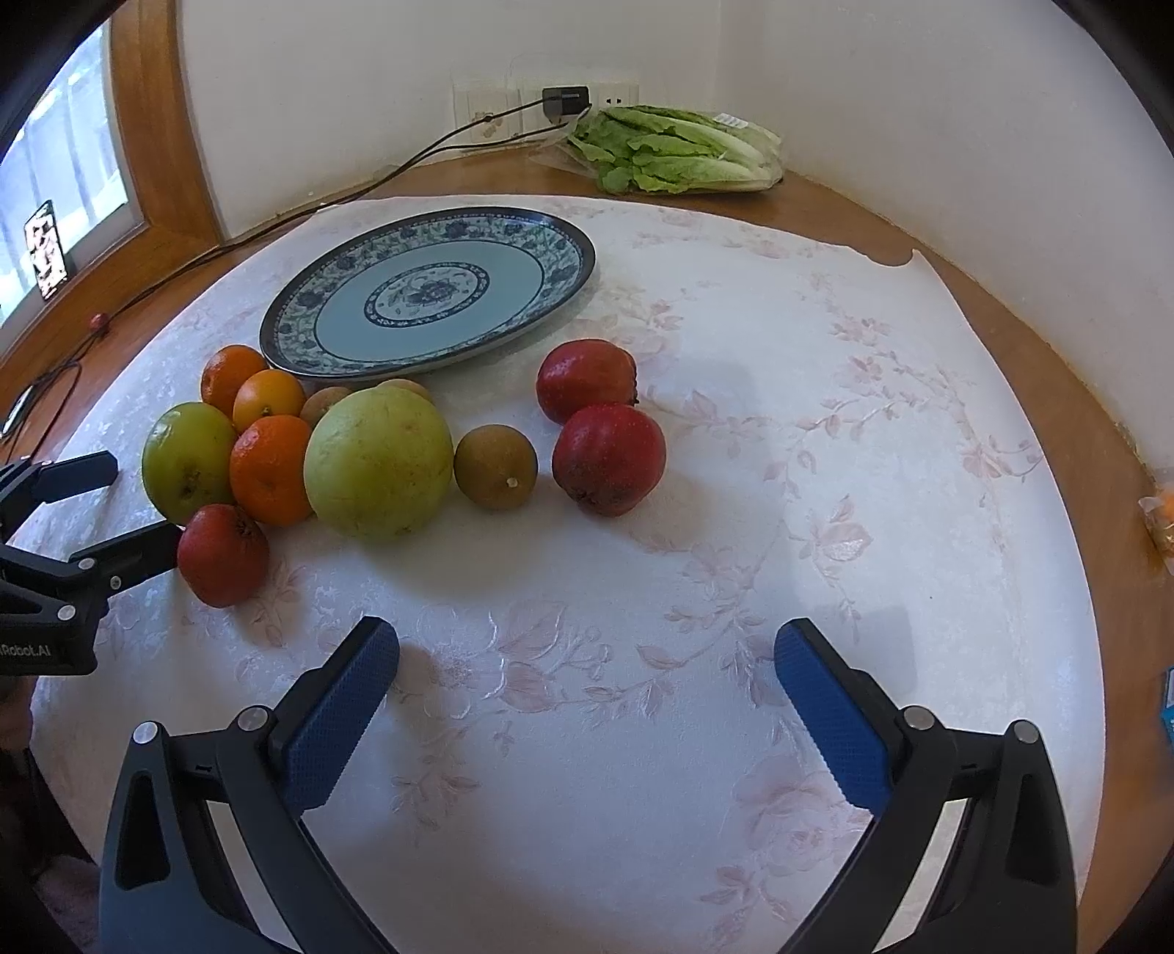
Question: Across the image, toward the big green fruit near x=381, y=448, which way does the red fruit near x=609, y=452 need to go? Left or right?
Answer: Left.

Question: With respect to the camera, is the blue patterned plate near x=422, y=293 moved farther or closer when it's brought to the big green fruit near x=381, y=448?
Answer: Closer.

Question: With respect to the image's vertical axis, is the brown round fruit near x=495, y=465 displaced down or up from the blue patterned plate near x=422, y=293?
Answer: Down.

